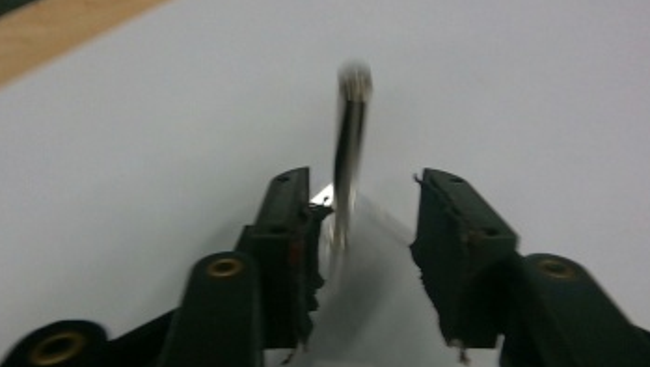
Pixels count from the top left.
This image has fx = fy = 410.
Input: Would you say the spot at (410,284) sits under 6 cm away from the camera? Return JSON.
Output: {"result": false}
